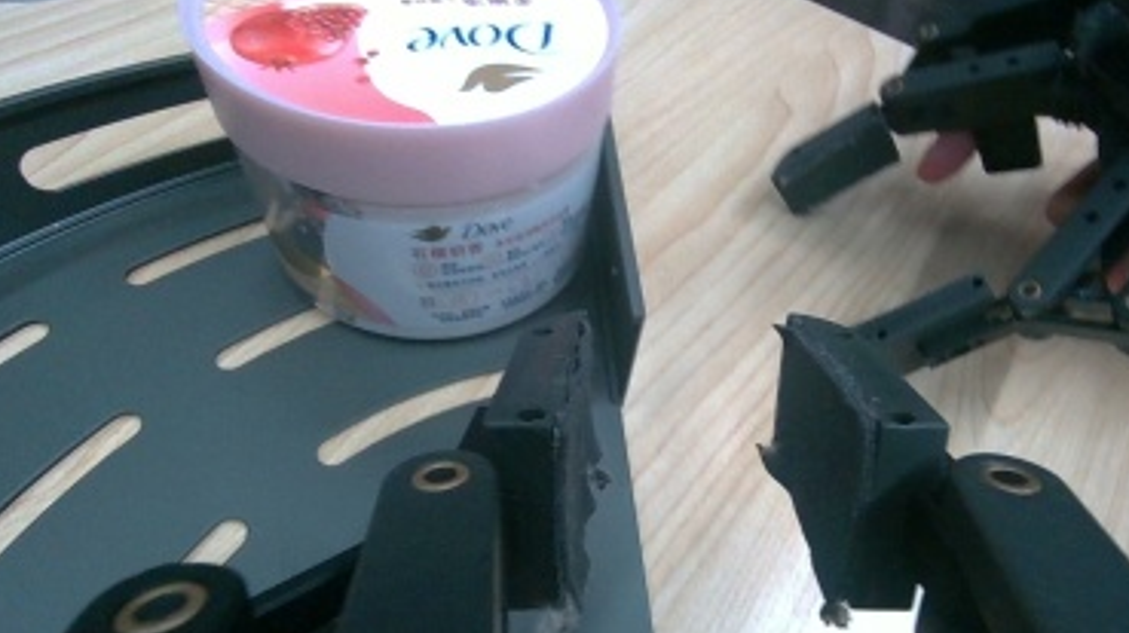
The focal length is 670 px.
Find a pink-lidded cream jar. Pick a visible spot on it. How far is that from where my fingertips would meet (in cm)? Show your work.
Where the fingertips would meet: pixel (681, 393), depth ≈ 11.4 cm
Pink-lidded cream jar: pixel (411, 96), depth ≈ 13.3 cm
Ahead = object depth - fingertip depth = 13.3 - 11.4 = 1.9 cm
Right of the fingertips ≈ -5.2 cm
Down from the fingertips ≈ -5.8 cm
Straight-line distance = sqrt(ahead^2 + right^2 + down^2) = sqrt(1.9^2 + (-5.2)^2 + (-5.8)^2) = 8.0 cm
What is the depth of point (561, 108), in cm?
14.2
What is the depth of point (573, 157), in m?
0.16
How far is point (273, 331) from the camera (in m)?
0.18
